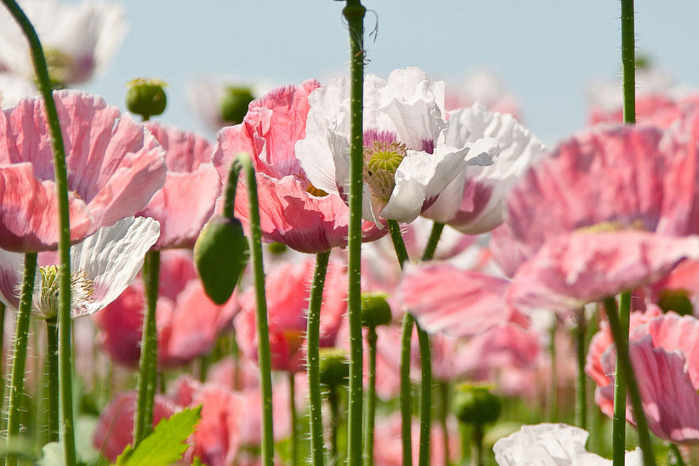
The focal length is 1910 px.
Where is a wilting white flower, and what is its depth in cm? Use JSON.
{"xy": [88, 256], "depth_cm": 83.7}
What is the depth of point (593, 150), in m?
0.633
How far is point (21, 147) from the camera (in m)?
0.784
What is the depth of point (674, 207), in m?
0.634
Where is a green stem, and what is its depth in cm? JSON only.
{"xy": [147, 348], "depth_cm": 92.7}
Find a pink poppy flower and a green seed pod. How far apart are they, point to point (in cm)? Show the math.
Pink poppy flower: pixel (27, 176), depth ~ 73.5 cm
Green seed pod: pixel (220, 258), depth ~ 68.6 cm
Offset across the image ~ 8.4 cm
Depth offset = 73.5 - 68.6 = 4.9 cm
Straight-line distance = sqrt(offset across the image**2 + depth offset**2) = sqrt(8.4**2 + 4.9**2) = 9.7 cm
